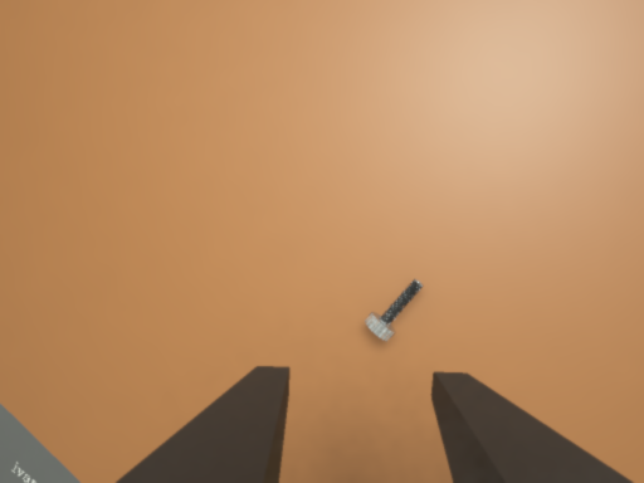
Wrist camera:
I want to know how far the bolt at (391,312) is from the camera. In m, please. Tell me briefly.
Approximately 0.224 metres.

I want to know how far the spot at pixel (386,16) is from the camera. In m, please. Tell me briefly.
Approximately 0.234 metres.

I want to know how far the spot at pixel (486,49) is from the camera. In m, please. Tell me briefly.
Approximately 0.223 metres.

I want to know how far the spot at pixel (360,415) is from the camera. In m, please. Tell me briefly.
Approximately 0.237 metres.

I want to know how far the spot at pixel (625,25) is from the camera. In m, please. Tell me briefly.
Approximately 0.210 metres.

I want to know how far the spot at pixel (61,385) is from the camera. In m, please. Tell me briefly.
Approximately 0.278 metres.

